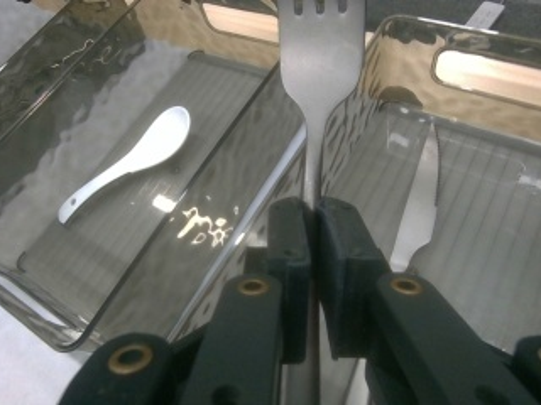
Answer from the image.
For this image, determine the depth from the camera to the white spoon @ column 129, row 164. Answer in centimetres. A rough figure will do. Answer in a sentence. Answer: The depth of the white spoon @ column 129, row 164 is 30 centimetres.
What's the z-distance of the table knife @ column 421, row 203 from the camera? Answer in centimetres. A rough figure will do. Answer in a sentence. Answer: The table knife @ column 421, row 203 has a depth from the camera of 25 centimetres.
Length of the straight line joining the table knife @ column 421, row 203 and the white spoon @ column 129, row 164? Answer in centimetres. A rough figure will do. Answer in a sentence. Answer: The table knife @ column 421, row 203 and the white spoon @ column 129, row 164 are 22 centimetres apart.
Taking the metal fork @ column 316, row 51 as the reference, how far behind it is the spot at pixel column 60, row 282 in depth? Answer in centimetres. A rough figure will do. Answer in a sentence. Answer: With the metal fork @ column 316, row 51 set to zero depth, the spot at pixel column 60, row 282 sits at 19 centimetres.
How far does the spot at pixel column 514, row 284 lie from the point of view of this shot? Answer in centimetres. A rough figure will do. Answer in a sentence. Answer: Seen from the camera, the spot at pixel column 514, row 284 lies at a depth of 21 centimetres.
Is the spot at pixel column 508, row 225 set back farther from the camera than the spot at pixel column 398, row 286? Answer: Yes.
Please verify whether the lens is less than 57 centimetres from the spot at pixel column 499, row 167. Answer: Yes.
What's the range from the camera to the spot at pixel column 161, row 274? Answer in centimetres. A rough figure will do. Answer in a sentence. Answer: The depth of the spot at pixel column 161, row 274 is 21 centimetres.
